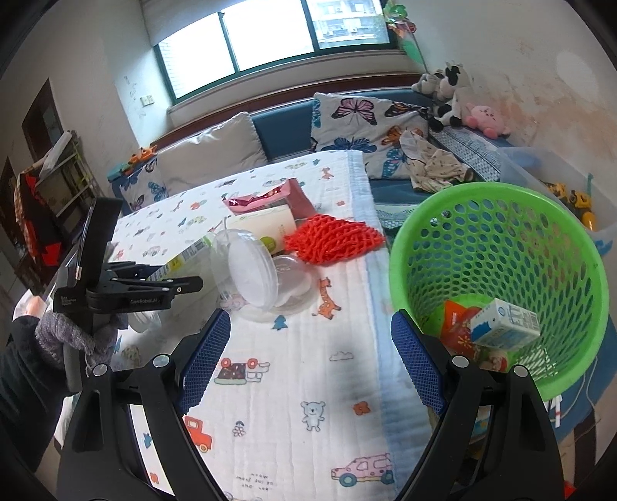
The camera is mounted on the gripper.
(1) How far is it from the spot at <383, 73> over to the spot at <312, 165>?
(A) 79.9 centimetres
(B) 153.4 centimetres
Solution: B
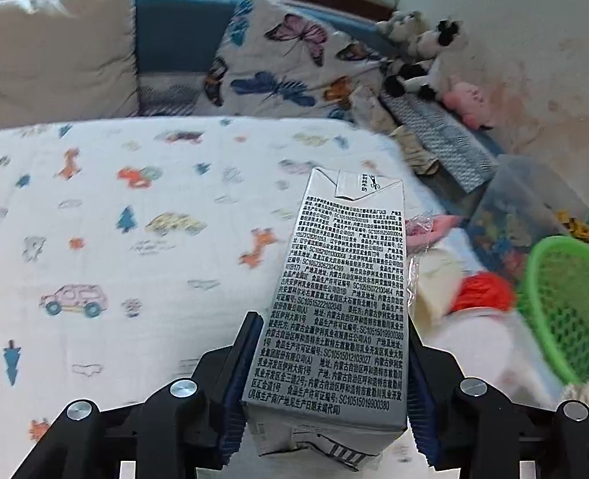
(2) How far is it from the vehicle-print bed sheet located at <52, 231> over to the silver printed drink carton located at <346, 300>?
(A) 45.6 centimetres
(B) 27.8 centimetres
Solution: B
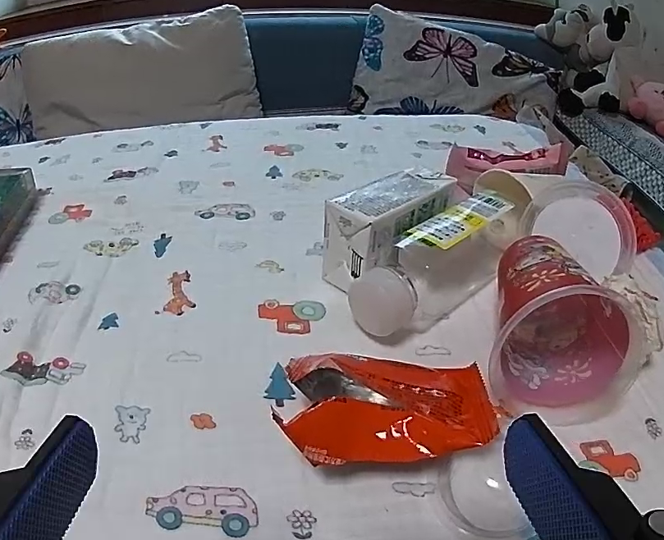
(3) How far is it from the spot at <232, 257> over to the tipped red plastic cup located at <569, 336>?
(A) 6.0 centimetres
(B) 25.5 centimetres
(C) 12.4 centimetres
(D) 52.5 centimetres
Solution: B
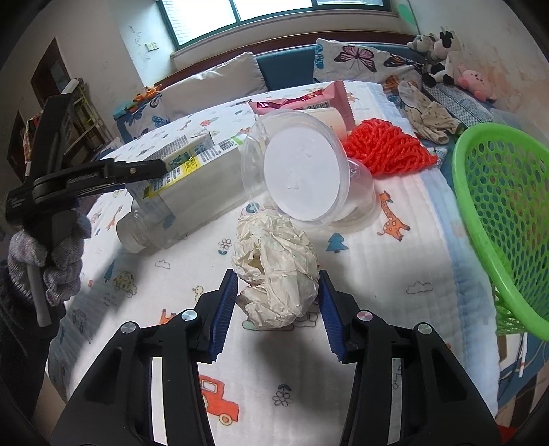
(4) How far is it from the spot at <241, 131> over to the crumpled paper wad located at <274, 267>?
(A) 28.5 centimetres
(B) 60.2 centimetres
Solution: A
